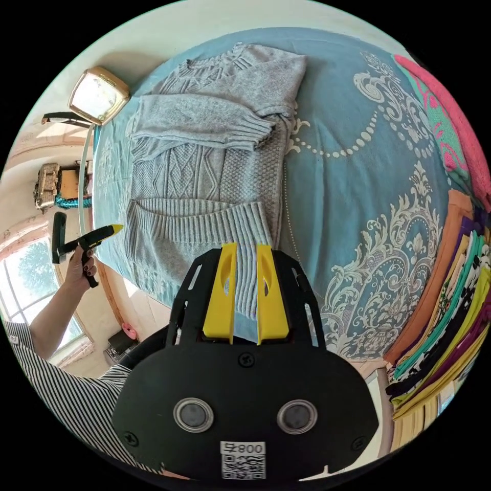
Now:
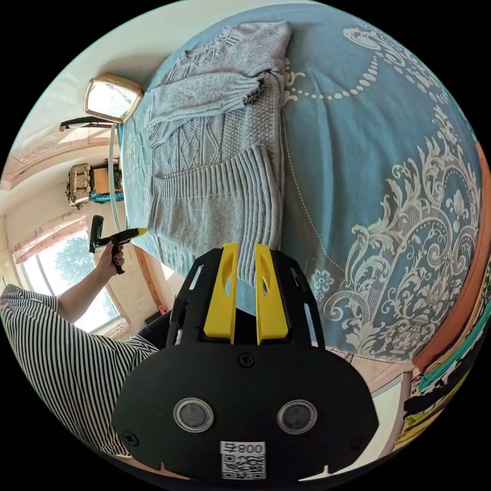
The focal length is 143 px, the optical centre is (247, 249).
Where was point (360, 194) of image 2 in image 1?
[340, 242]
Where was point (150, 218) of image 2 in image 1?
[128, 243]
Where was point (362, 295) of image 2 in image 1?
[337, 315]
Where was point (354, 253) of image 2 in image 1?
[332, 286]
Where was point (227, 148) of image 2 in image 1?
[227, 186]
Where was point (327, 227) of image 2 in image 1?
[313, 267]
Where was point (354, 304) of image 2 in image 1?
[331, 322]
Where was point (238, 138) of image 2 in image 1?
[239, 179]
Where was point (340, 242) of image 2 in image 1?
[322, 278]
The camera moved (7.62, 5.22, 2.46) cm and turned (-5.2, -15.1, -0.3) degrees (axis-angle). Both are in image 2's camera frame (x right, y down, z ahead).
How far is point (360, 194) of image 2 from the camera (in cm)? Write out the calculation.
In image 1: (340, 242)
Lens distortion: too large to triangulate
Depth ≈ 17.2 cm
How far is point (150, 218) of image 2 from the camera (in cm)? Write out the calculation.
In image 1: (128, 243)
Lens distortion: too large to triangulate
Depth ≈ 53.4 cm
